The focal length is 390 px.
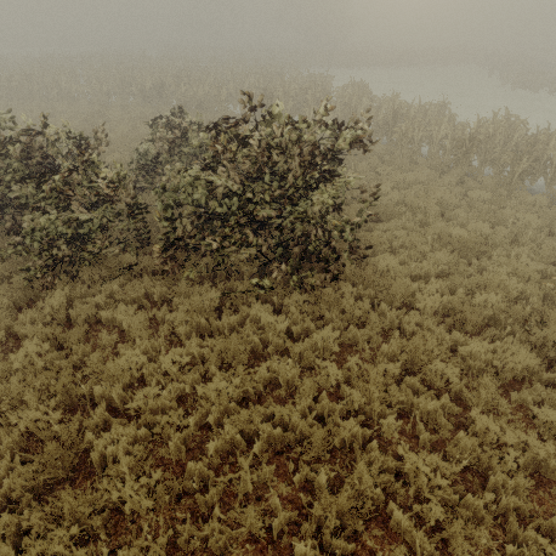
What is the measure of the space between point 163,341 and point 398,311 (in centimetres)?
421

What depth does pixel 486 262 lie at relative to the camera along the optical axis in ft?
28.5

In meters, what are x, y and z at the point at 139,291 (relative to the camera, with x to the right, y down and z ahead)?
(-2.67, 0.25, 7.51)

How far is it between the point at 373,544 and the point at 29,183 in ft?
27.4

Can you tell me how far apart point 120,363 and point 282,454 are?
8.83ft

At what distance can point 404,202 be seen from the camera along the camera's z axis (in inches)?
452

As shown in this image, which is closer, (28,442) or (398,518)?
(398,518)

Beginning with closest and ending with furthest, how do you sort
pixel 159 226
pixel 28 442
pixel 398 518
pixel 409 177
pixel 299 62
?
pixel 398 518 < pixel 28 442 < pixel 159 226 < pixel 409 177 < pixel 299 62

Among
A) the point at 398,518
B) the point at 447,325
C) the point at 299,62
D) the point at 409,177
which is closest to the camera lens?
the point at 398,518

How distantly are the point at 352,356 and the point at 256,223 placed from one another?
3.07 meters

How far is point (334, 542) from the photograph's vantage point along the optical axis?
4214mm

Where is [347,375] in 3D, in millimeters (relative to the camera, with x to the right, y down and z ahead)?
(1090, 1507, 6168)

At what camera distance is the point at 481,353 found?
6334 mm

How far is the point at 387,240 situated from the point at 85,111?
1954cm

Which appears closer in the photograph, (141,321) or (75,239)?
(141,321)

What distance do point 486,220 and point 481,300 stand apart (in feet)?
13.3

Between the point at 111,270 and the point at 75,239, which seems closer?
the point at 75,239

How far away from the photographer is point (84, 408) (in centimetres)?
580

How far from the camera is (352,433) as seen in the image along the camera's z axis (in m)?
5.24

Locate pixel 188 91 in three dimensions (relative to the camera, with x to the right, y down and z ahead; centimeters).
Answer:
(-500, -1049, 2119)

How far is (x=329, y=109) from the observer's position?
6.45 metres

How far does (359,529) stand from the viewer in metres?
4.19

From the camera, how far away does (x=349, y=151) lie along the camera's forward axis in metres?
7.45
